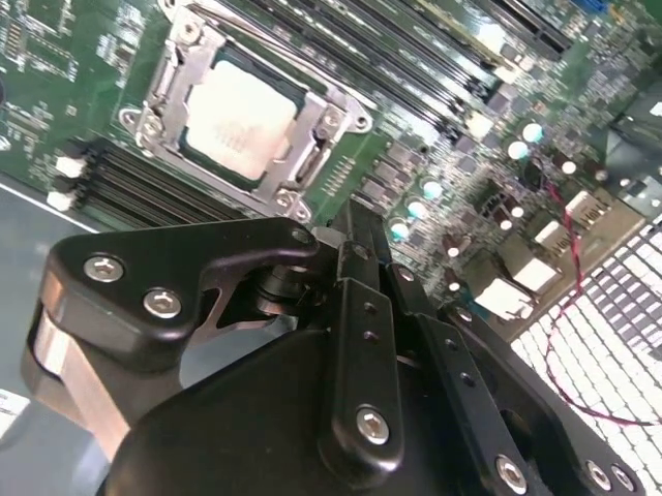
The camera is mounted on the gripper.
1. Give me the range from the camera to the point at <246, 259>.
9.5 cm
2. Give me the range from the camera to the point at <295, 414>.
6.7 cm
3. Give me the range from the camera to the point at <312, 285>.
11.5 cm
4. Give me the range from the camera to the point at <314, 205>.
21.4 cm
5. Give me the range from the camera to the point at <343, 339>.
7.9 cm
